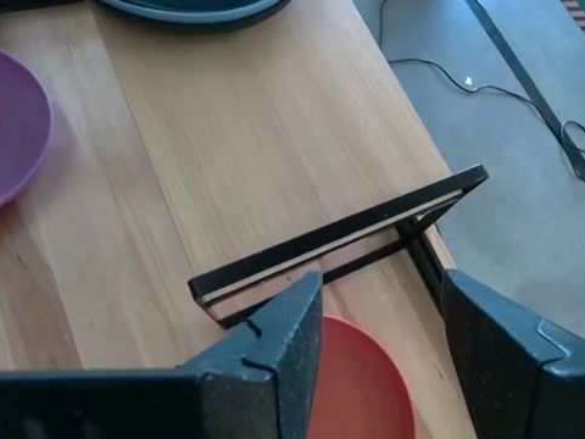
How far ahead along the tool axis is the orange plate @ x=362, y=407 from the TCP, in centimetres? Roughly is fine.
18 cm
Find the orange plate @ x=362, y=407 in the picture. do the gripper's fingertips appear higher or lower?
higher
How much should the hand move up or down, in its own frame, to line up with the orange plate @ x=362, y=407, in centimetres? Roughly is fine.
down: 23 cm
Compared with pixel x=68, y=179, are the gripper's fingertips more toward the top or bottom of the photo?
bottom
